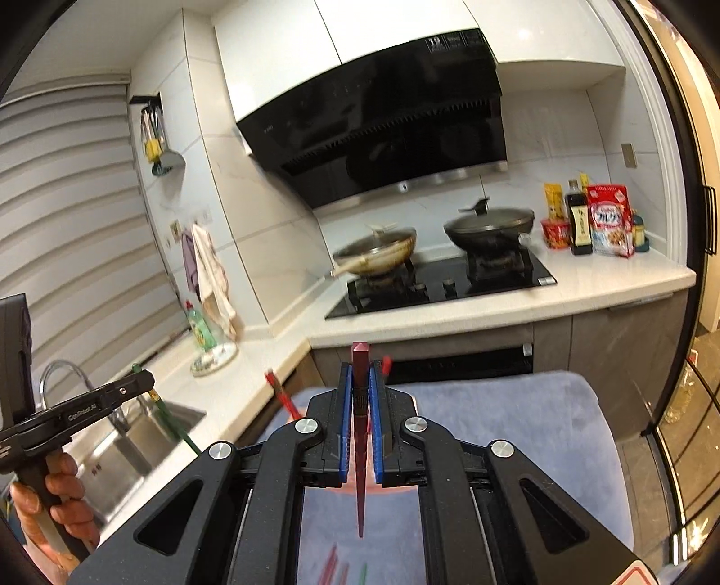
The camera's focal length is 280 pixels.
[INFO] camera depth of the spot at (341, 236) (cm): 134.3
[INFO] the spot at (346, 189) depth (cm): 113.7
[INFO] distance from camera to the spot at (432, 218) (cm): 117.1
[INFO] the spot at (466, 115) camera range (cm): 76.6
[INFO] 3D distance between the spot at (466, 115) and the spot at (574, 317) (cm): 74.6
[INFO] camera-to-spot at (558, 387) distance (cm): 42.7
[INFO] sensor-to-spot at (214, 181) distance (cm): 75.5
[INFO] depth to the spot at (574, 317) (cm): 59.0
